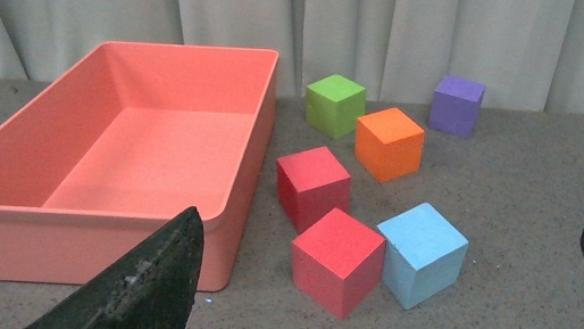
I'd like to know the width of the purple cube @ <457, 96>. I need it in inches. about 2.6 in
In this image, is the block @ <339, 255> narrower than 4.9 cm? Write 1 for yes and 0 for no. 0
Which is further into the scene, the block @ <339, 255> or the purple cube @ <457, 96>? the purple cube
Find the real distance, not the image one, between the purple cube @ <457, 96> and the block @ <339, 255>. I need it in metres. about 0.336 m
